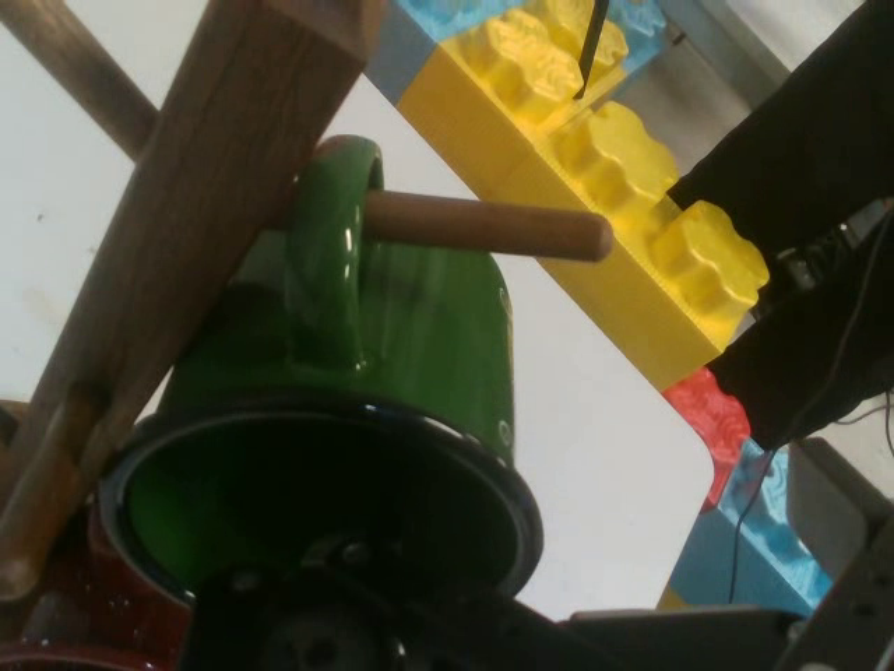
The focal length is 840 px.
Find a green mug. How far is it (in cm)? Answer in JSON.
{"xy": [337, 404], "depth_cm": 14.9}
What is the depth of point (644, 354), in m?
0.954
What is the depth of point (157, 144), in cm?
14.0
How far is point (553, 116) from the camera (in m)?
0.929
